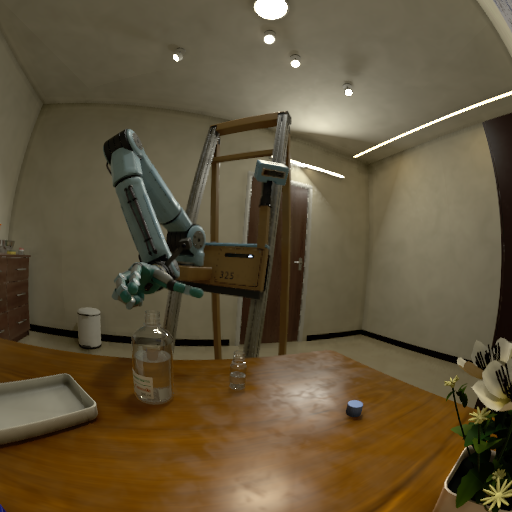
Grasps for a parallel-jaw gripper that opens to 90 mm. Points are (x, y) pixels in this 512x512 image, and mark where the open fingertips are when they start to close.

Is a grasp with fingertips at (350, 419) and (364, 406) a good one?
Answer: Yes

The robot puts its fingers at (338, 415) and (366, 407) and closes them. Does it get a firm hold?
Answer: Yes

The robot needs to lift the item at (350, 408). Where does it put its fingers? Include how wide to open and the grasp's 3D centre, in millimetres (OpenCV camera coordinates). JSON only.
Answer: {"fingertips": [[339, 409], [367, 413]], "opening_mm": 45, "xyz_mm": [146, 233, 300]}

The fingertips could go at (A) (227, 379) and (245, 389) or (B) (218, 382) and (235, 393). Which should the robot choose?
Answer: A

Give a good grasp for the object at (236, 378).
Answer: [[222, 383], [251, 385]]

